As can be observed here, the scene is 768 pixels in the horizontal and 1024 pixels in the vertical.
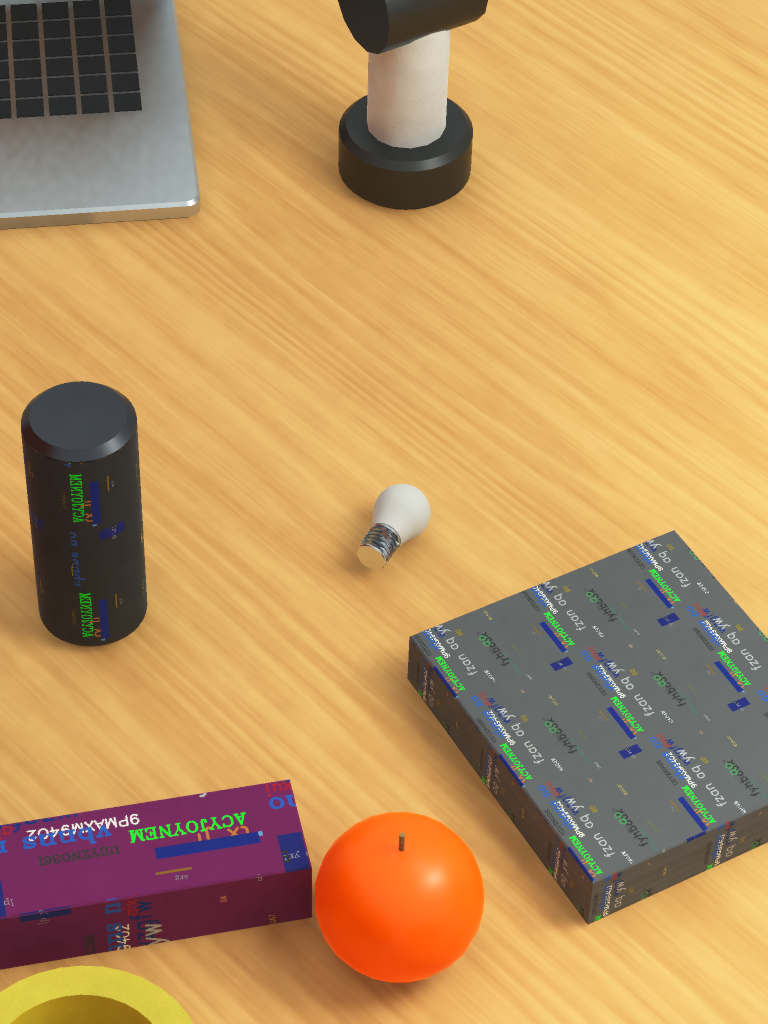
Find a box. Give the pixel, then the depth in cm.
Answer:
(612, 720), 127.3 cm

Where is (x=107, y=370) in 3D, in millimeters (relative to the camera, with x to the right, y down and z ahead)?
(-148, -76, 1476)

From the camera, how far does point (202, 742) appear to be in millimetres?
1299

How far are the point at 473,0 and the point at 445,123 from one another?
0.307ft

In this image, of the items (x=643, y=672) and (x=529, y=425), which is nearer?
(x=643, y=672)

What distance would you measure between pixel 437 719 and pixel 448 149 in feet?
1.29

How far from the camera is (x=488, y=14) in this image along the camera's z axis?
1709 millimetres

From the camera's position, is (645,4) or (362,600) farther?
(645,4)

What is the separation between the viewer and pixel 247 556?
138.3 cm

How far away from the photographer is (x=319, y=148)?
1.61 metres

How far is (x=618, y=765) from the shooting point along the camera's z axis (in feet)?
4.11

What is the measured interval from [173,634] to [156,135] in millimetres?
377

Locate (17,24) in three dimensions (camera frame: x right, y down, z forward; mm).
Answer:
(-222, -295, 1668)

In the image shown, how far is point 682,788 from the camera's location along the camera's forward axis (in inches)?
49.04

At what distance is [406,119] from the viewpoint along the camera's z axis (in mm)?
1544

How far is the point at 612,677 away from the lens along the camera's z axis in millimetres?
1291

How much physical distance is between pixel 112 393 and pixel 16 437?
18.3 centimetres

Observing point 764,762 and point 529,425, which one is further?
point 529,425
